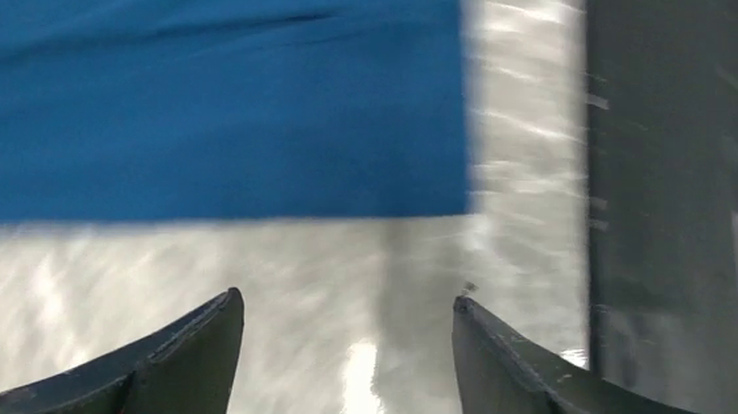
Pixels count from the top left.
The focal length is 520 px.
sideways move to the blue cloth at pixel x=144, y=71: Left 13 centimeters
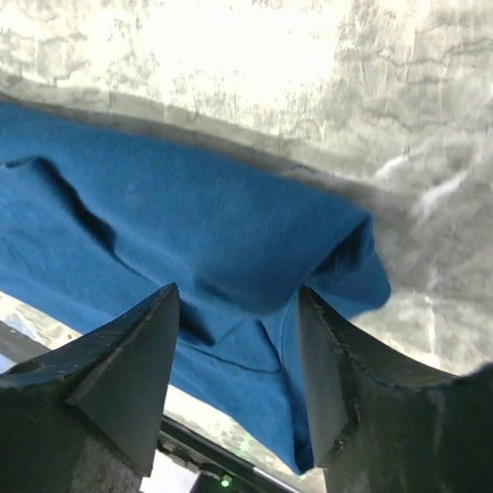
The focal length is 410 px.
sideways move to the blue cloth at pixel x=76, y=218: Left 7 centimeters
